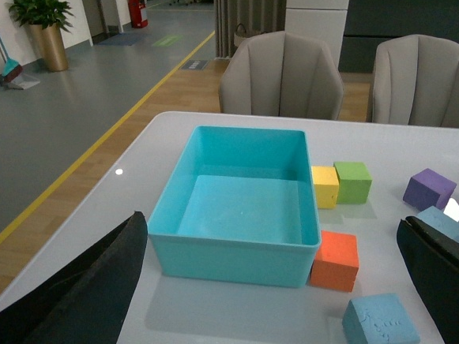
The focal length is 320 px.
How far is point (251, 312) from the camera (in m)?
0.435
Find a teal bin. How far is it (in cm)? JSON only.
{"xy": [234, 218], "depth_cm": 58.7}
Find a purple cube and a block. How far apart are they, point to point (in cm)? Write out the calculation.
Purple cube: at (428, 189), depth ~ 57.3 cm
Block: at (335, 265), depth ~ 43.2 cm
Gap across the image ~ 23.2 cm
Depth gap = 57.3 - 43.2 = 14.1 cm
Total distance = sqrt(gap across the image**2 + depth gap**2) = sqrt(23.2**2 + 14.1**2) = 27.1 cm
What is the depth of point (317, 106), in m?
1.008
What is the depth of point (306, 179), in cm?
56.6
